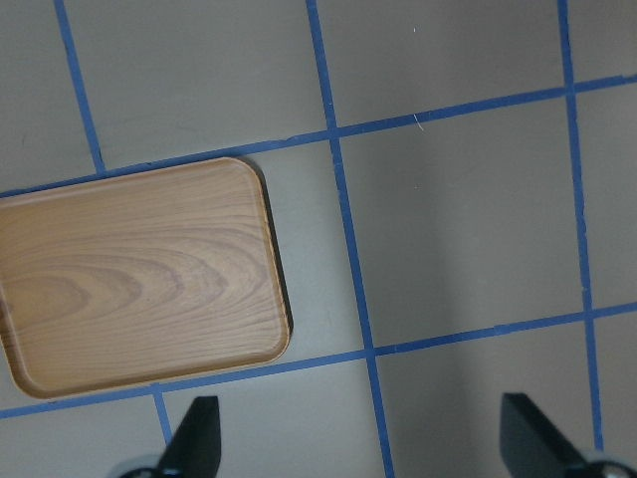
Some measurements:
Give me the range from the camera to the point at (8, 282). Roughly 0.492 m.
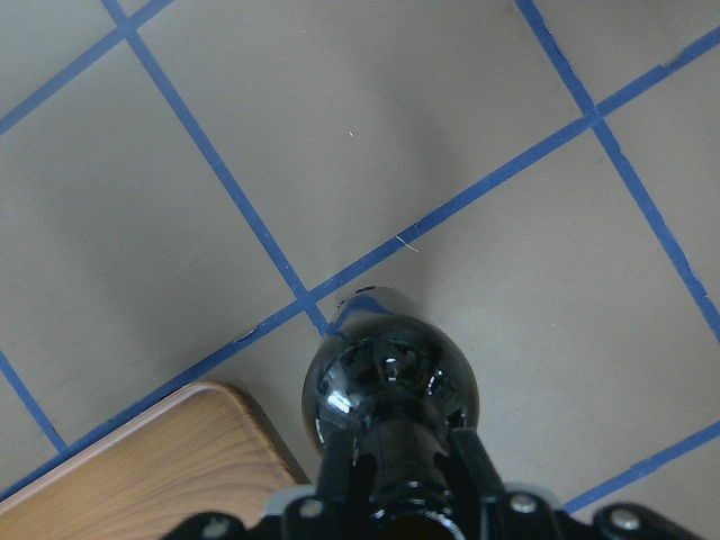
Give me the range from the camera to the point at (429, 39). Roughly 0.362 m.
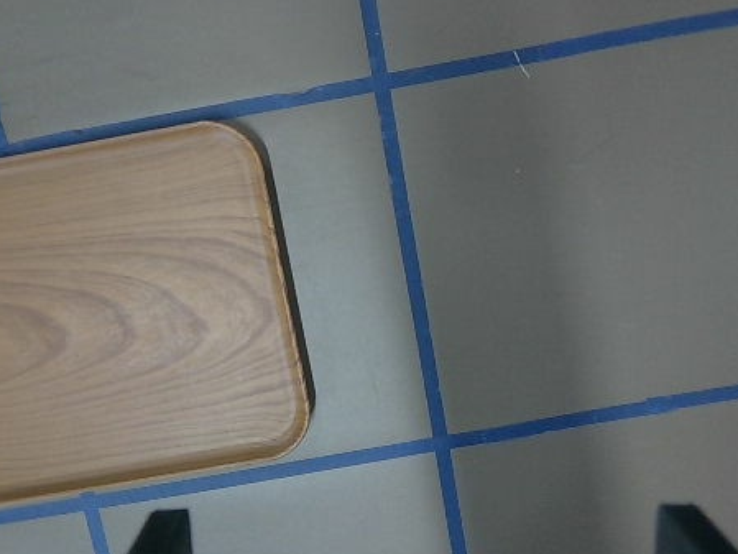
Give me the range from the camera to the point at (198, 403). Roughly 0.506 m.
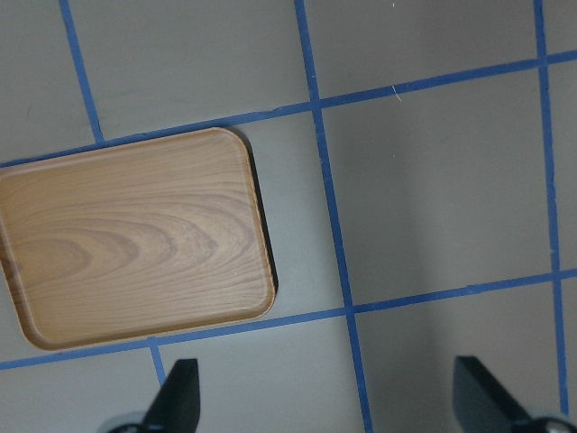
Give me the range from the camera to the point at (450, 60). Roughly 0.440 m.
